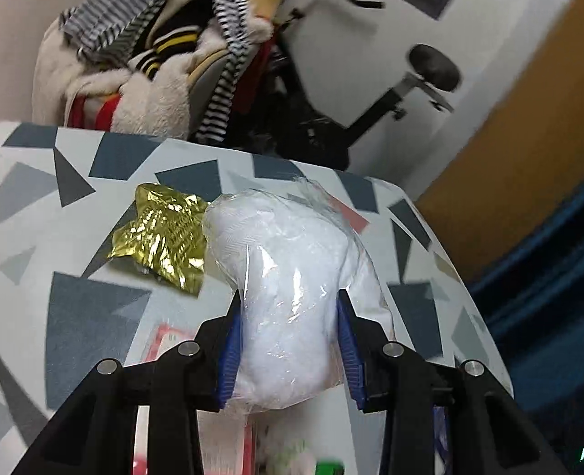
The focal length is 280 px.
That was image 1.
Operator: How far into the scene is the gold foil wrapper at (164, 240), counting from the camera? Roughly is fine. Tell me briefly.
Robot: Roughly 283mm from the viewpoint.
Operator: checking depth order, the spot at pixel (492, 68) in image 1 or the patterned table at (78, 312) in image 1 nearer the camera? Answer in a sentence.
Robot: That would be the patterned table at (78, 312) in image 1.
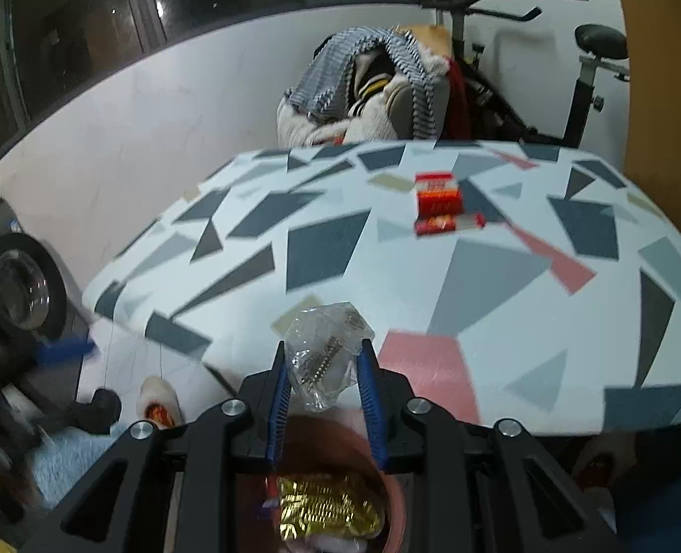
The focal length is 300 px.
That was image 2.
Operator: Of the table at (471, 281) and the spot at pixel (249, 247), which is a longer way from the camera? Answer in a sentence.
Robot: The spot at pixel (249, 247) sits farther back.
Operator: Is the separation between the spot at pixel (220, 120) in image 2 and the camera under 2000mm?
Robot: Yes.
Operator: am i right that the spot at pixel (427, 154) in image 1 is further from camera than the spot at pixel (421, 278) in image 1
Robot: Yes.
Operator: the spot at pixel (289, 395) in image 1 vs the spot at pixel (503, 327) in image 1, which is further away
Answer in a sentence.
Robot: My answer is the spot at pixel (503, 327) in image 1.
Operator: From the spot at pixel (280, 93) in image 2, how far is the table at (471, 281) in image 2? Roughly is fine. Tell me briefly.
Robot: 1215mm
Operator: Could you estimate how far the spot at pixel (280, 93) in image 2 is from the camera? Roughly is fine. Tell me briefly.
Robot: Around 1110mm.
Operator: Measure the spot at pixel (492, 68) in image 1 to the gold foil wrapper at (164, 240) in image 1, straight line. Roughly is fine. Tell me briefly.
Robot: Best guess: 1257mm.
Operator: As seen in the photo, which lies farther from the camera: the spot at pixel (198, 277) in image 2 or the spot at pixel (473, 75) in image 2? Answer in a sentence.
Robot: The spot at pixel (473, 75) in image 2 is further.
